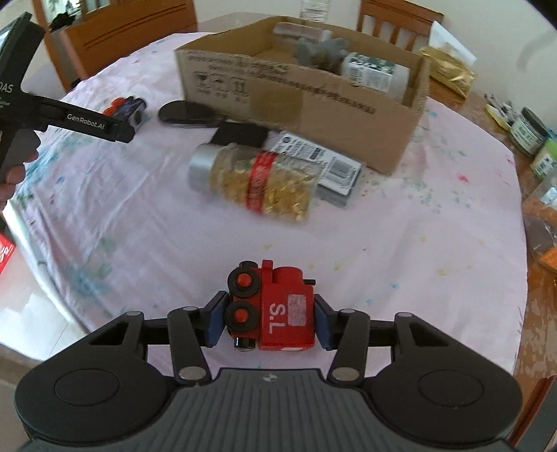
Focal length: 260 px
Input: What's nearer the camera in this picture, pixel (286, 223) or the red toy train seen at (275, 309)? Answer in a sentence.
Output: That's the red toy train seen at (275, 309).
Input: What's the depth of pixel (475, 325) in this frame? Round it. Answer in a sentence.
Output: That's 0.16m.
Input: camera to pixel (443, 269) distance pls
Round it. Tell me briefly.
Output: Somewhere near 0.18m.
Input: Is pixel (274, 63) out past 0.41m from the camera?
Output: No
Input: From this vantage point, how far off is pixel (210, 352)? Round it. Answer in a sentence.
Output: The camera is 0.15m from pixel (210, 352).
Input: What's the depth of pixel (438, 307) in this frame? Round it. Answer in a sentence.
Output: It's roughly 0.16m from the lens.
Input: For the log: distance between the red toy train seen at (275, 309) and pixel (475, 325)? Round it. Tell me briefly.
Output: Roughly 0.17m in a straight line.
